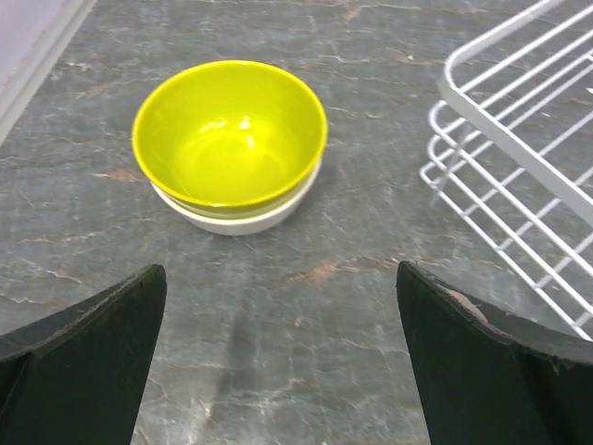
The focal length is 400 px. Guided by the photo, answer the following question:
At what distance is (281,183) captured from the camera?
27.4cm

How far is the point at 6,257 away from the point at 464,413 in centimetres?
29.6

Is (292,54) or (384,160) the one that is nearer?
(384,160)

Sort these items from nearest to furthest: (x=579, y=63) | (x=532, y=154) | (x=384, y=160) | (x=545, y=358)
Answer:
(x=545, y=358) < (x=532, y=154) < (x=384, y=160) < (x=579, y=63)

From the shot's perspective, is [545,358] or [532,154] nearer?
[545,358]

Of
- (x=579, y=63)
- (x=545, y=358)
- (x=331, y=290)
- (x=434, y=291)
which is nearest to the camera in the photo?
(x=545, y=358)

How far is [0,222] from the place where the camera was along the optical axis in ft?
0.915

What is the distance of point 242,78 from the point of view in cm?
26.4

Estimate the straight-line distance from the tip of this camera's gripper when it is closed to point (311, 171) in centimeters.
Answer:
9.3

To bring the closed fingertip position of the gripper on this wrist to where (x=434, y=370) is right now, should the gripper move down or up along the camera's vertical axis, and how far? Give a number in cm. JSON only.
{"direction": "down", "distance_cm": 2.3}

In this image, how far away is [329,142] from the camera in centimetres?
31.8

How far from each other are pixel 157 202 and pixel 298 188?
11.8cm

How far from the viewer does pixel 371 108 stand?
13.16 inches

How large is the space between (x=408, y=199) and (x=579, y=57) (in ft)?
0.753

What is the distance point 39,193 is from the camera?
0.950 feet

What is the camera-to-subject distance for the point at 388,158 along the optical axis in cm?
31.3

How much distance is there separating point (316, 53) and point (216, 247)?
0.663ft

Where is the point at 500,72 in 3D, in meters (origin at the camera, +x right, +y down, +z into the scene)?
(0.180, -0.132, 0.356)

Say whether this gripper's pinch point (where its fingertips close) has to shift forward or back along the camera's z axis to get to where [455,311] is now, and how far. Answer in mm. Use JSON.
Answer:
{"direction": "back", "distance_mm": 50}

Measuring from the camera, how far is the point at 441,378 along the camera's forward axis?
108mm

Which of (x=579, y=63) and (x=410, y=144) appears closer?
(x=410, y=144)

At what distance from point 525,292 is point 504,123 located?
0.470 feet

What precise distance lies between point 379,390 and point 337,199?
0.131m

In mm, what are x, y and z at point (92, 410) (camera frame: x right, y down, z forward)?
(-47, 43, 90)

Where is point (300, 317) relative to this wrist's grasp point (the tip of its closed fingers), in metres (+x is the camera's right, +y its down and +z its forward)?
(0.009, 0.042, 0.109)

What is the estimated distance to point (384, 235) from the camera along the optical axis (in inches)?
11.21

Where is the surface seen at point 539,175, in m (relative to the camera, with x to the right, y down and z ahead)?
(0.107, -0.021, 0.179)
